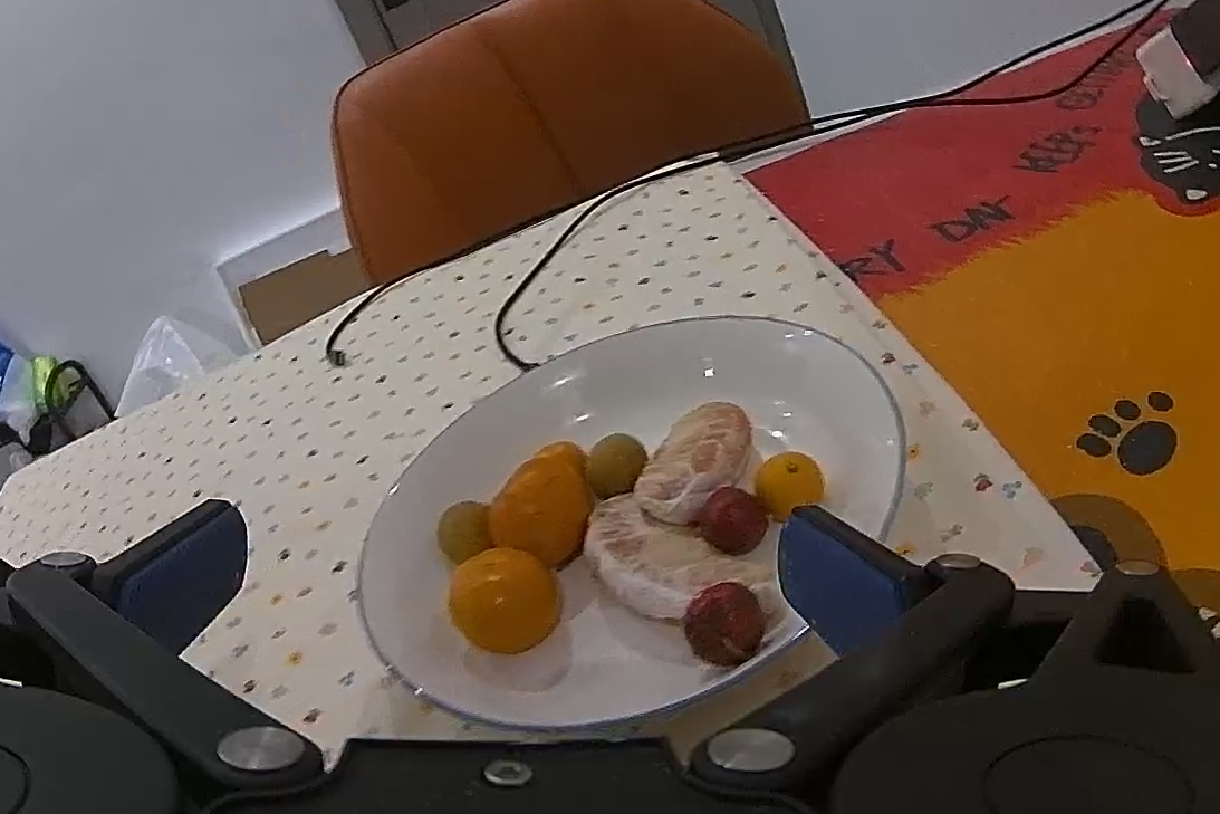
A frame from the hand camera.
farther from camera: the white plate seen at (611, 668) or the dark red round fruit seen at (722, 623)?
The white plate is more distant.
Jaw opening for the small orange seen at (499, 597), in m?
Just about 0.039 meters.
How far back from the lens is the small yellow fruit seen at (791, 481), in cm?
Close to 27.5 centimeters.
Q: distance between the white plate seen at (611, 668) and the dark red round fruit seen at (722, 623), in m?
approx 0.054 meters
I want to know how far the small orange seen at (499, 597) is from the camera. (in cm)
I'd say 27.5 centimeters.
